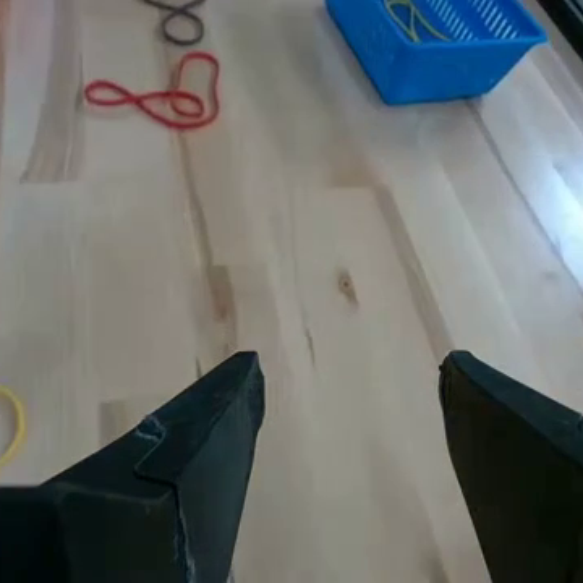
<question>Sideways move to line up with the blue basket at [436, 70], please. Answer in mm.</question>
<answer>72 millimetres to the right</answer>
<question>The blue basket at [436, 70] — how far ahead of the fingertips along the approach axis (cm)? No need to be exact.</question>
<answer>Roughly 28 centimetres</answer>
